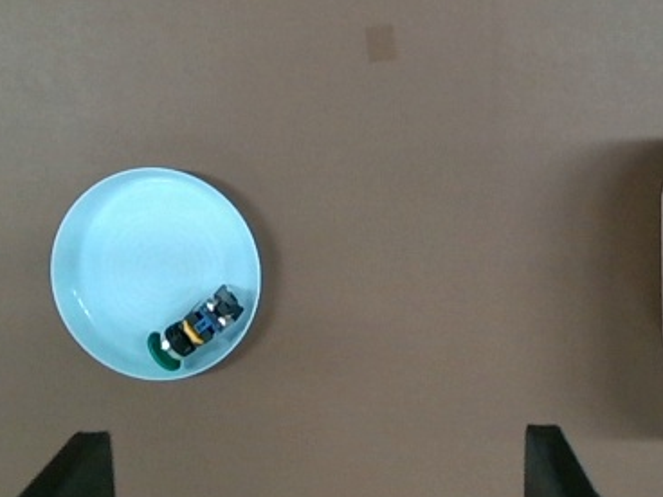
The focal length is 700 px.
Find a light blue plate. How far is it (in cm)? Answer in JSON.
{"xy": [148, 243], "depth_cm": 61.2}
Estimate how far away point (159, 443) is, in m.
0.626
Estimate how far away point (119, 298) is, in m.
0.616
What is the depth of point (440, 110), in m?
0.588
